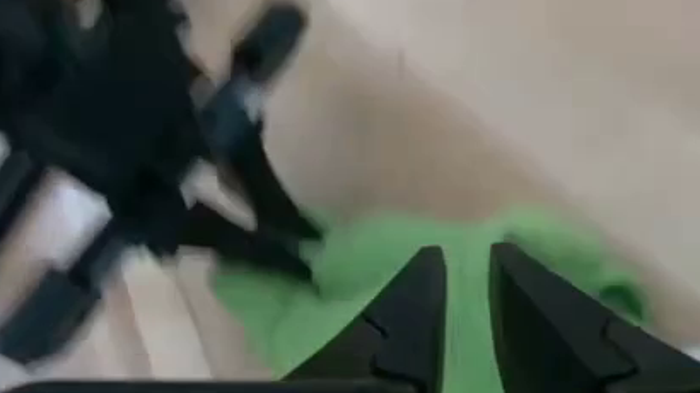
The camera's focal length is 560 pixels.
(1) what is distance of pixel (333, 332) to the camera
No need to be exact.
Solution: 26 cm
(2) what is distance of pixel (152, 26) to the camera
No need to be exact.
Solution: 20 cm
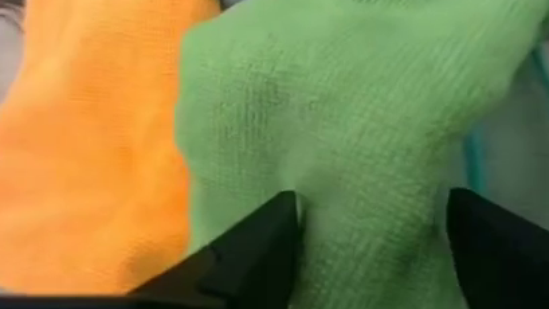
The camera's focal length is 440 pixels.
(3) what is distance of pixel (206, 296) to the camera
No need to be exact.
Solution: 6 cm
(4) what is distance of pixel (87, 196) to the camera
No need to be exact.
Solution: 19 cm
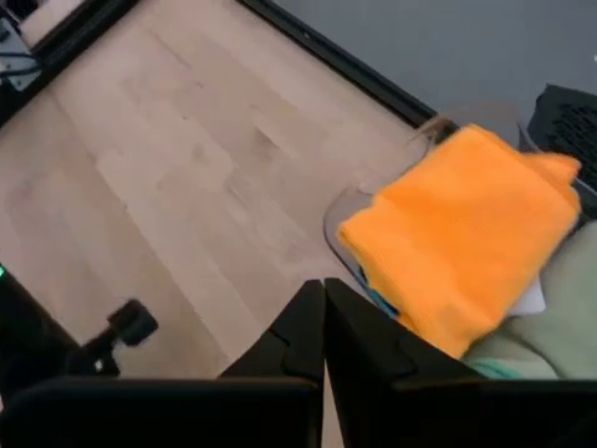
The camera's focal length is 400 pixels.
(5) what is distance of pixel (246, 19) to the camera
No need to be exact.
Solution: 56 cm
(6) what is distance of pixel (366, 163) to the camera
No need to be exact.
Solution: 44 cm
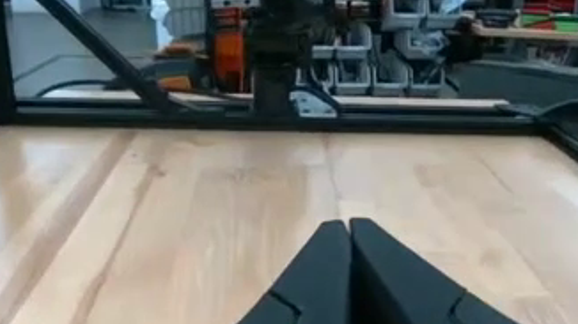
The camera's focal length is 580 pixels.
(7) what is distance of pixel (48, 225) to the camera
No need to be exact.
Solution: 50 cm
(8) what is distance of pixel (486, 282) to the camera
No need to be exact.
Solution: 44 cm
